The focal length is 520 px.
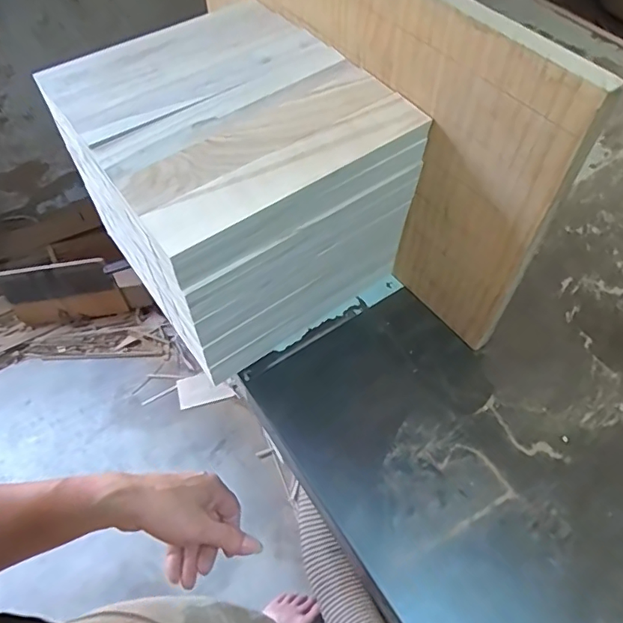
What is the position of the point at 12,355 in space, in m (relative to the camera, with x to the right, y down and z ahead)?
(-1.008, 0.147, 1.766)

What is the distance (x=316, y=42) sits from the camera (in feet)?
2.052

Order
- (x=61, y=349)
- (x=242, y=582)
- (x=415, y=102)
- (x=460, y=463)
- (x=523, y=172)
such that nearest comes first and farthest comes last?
(x=523, y=172) → (x=415, y=102) → (x=460, y=463) → (x=242, y=582) → (x=61, y=349)

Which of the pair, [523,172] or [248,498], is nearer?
[523,172]

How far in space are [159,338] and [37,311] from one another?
1.463ft

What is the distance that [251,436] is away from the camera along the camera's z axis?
5.215 ft

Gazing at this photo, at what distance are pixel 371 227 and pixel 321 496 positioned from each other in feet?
1.066

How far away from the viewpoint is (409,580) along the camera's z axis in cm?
56.4

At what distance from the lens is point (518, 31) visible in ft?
1.351

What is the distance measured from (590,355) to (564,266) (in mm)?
153

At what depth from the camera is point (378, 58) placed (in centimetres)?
55.8

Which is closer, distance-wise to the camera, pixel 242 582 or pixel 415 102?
pixel 415 102

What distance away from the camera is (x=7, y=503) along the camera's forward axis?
0.443 m

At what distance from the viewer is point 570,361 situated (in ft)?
2.301

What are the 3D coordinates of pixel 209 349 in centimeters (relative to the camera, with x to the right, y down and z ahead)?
(-11.9, 4.4, 60.7)

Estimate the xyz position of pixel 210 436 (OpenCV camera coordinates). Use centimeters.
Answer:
(-31.1, 38.3, 161.4)

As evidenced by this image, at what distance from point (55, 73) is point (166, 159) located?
224 millimetres

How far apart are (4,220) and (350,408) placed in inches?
69.84

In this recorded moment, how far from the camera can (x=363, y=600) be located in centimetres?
128.6

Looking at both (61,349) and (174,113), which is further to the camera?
(61,349)

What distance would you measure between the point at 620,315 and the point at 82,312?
1.637 m

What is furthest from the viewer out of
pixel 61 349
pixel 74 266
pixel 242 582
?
pixel 61 349

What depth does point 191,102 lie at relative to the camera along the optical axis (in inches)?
21.73
